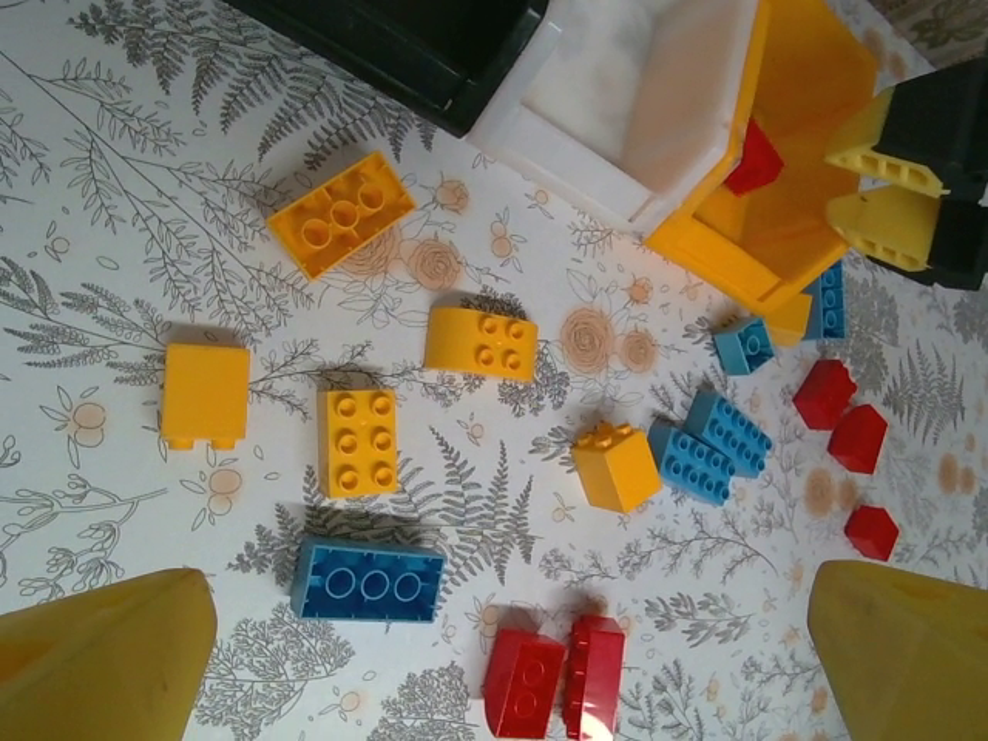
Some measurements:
Sweeping your gaze down the frame from its upper edge, which would you notice first, the yellow brick seen at (x=358, y=454) or the blue brick seen at (x=348, y=579)?
Answer:
the yellow brick
Suppose the image is rotated 180 degrees. Which of the yellow brick seen at (x=358, y=454) or the blue brick seen at (x=348, y=579) would end up nearer the bottom edge?
Answer:
the yellow brick
